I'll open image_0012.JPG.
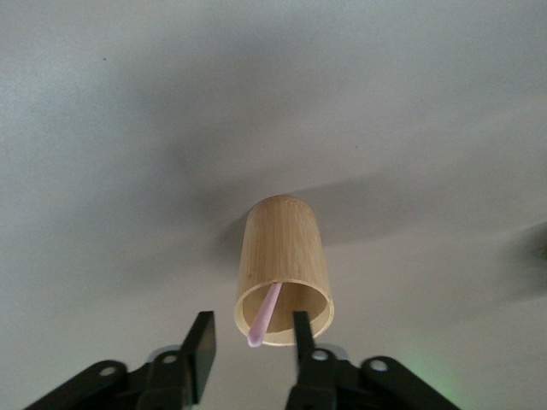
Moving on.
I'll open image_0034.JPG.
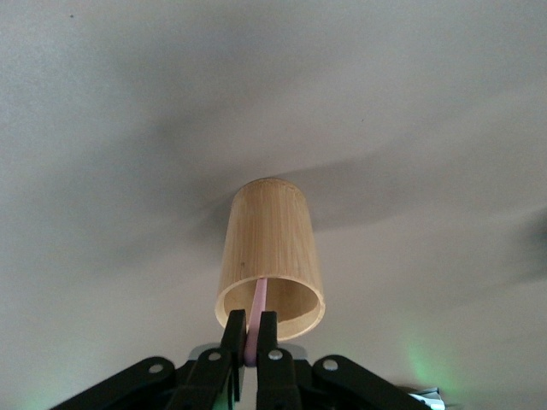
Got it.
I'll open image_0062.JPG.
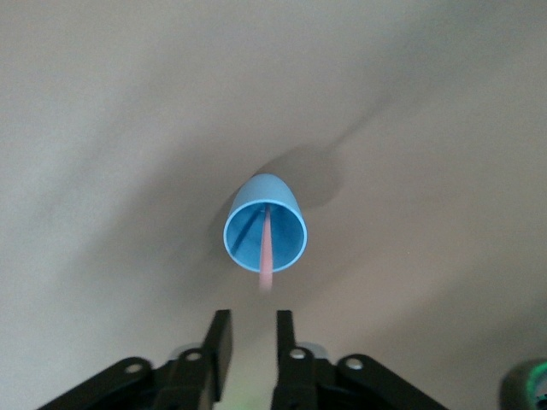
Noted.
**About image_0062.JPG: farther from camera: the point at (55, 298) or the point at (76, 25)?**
the point at (55, 298)

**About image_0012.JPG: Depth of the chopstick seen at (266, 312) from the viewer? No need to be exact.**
~27 centimeters

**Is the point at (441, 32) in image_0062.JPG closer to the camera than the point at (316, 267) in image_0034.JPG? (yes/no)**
no

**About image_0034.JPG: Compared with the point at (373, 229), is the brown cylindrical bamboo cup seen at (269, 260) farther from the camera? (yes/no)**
no

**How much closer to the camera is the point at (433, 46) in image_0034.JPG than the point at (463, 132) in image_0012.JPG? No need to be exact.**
6 centimeters

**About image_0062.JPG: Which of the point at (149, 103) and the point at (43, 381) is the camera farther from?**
the point at (43, 381)

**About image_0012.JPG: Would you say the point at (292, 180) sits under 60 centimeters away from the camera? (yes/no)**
yes

